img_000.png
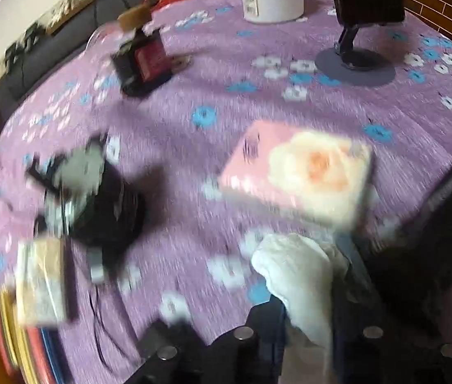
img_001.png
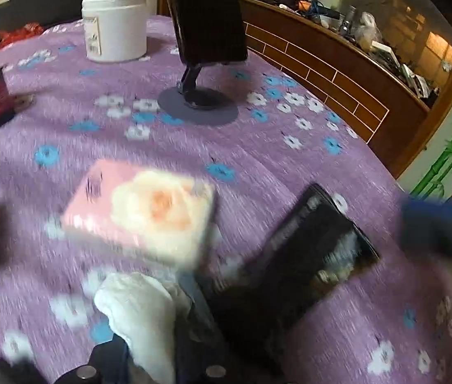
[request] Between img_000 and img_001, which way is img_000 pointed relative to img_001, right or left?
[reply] left
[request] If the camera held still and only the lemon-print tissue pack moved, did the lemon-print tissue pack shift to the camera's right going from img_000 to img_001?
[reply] no
